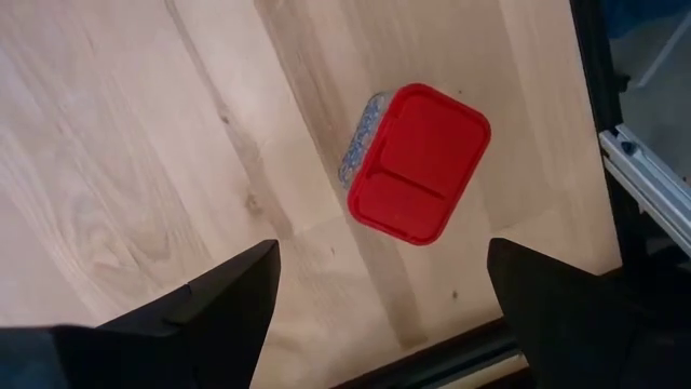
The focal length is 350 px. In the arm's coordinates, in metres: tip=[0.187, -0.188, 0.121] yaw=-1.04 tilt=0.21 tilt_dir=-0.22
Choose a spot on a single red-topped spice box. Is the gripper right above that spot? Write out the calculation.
Single red-topped spice box: at (419, 162)
Going straight down, the gripper lands at: (356, 220)
Gap right in the picture ≈ 0.027 m
Gap up in the picture ≈ 0.026 m
Picture right, in the arm's axes = (cos(yaw), sin(yaw)) = (cos(-1.04), sin(-1.04)) = (0.506, -0.862)
Picture up, in the arm's axes = (-sin(yaw), cos(yaw)) = (0.862, 0.506)
Move = gap right · picture right + gap up · picture up = 0.027 · (0.506, -0.862) + 0.026 · (0.862, 0.506) = (0.036, -0.010) m
New position = tip + move = (0.187, -0.188) + (0.036, -0.010) = (0.223, -0.198) m
Distance to move = √(0.036² + (-0.010)²) = 0.037 m
Lined up (within 0.02 m)? 0.037 ≥ 0.02, so no
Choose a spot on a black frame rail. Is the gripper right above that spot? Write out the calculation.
Black frame rail: at (598, 59)
Going straight down, the gripper lands at: (356, 220)
Gap right in the picture ≈ 0.173 m
Gap up in the picture ≈ 0.084 m
Picture right, in the arm's axes = (cos(yaw), sin(yaw)) = (cos(-1.04), sin(-1.04)) = (0.506, -0.862)
Picture up, in the arm's axes = (-sin(yaw), cos(yaw)) = (0.862, 0.506)
Move = gap right · picture right + gap up · picture up = 0.173 · (0.506, -0.862) + 0.084 · (0.862, 0.506) = (0.160, -0.107) m
New position = tip + move = (0.187, -0.188) + (0.160, -0.107) = (0.347, -0.295) m
Distance to move = √(0.160² + (-0.107)²) = 0.192 m
Lined up (within 0.02 m)? 0.192 ≥ 0.02, so no
